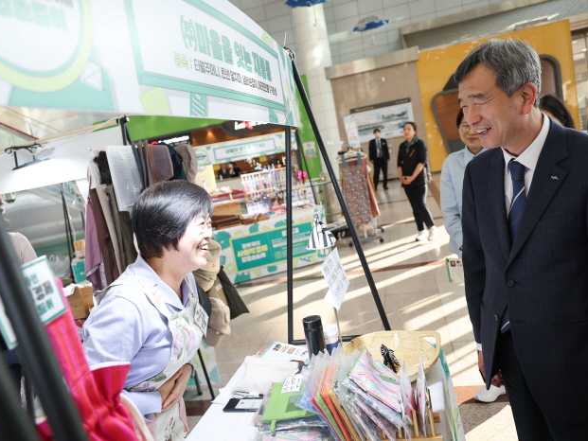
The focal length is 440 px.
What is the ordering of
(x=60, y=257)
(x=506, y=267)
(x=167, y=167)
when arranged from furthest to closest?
1. (x=60, y=257)
2. (x=167, y=167)
3. (x=506, y=267)

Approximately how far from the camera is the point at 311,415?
1.27m

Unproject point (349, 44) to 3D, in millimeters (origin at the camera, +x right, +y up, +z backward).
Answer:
(1810, 5712, -14286)

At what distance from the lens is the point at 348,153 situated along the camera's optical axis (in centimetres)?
719

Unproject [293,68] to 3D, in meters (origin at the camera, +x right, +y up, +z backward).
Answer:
(0.00, 0.84, -2.45)

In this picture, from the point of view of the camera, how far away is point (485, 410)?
2.60 metres

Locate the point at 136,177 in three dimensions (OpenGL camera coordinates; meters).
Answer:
(-1.04, 0.29, -2.96)

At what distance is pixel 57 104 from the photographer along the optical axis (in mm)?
727

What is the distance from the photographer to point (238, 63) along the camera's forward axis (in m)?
1.60

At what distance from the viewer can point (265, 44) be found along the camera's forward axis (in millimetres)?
1958

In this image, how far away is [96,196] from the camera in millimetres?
2784

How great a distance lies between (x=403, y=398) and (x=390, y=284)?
3.97 meters

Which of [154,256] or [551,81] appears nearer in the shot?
[154,256]

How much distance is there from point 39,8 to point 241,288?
224 inches

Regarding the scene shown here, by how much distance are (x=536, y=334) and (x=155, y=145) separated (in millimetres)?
2524

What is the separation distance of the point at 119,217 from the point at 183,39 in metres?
1.90

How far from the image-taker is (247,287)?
6.23 meters

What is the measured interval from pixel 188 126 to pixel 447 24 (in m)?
8.43

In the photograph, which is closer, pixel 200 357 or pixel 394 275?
pixel 200 357

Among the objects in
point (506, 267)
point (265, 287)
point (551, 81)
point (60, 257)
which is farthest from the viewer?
point (551, 81)

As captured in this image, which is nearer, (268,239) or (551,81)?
(268,239)

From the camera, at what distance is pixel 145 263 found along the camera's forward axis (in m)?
1.62

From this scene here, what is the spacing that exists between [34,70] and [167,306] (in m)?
1.08
